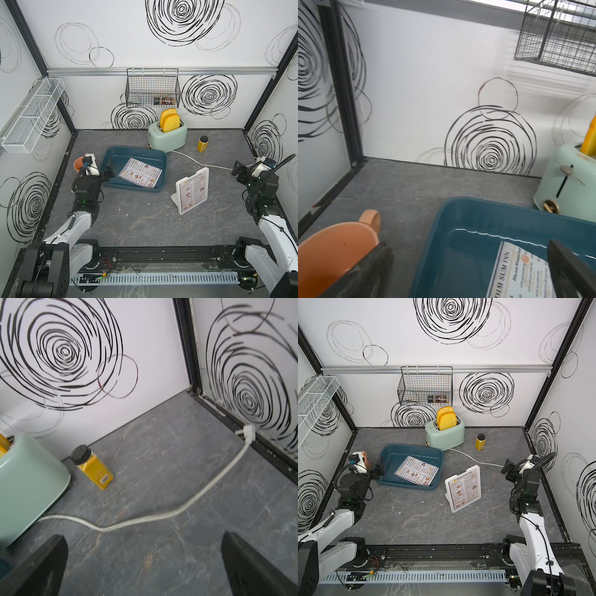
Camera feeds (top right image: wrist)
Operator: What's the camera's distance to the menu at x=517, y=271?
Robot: 284 millimeters
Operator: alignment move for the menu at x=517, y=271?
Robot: right by 84 millimeters / down by 212 millimeters
